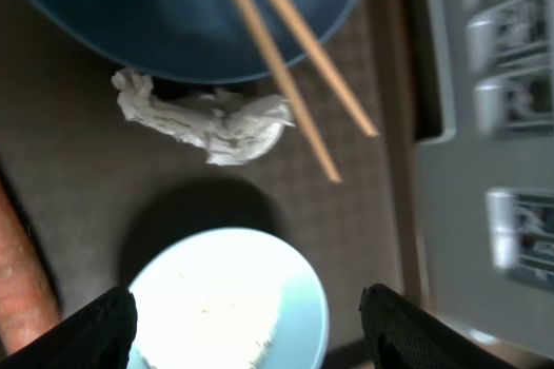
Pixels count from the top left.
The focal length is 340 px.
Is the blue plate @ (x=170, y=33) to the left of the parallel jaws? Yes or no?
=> yes
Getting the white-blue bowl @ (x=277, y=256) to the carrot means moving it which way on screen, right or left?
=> left
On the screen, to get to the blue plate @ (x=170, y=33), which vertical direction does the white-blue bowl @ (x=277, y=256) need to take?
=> up
